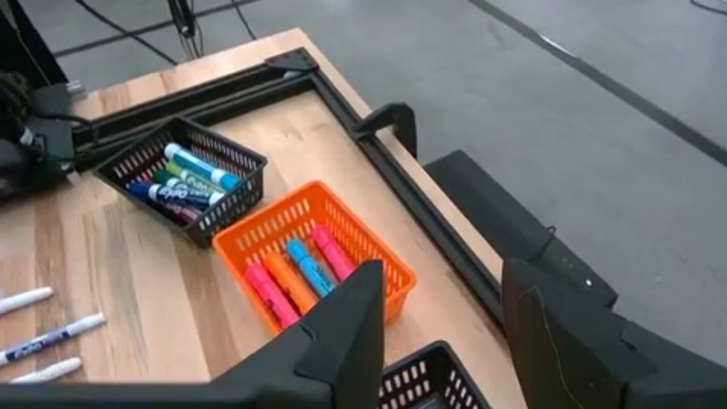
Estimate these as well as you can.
Query: For alignment with the orange basket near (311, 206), would you move the gripper left or right?
Result: Left.
Query: In the wrist camera image, what side-to-side and up-down translation aligns the tool tip with the orange marker near (294, 286)?
Result: Left: 3.9 in, down: 6.9 in.
Query: Robot self-check: advance 5 in in gripper direction; still short of the orange marker near (294, 286)?
Result: Yep.
Query: how far till the fingertips are even with the orange basket
Result: 13.6 in.
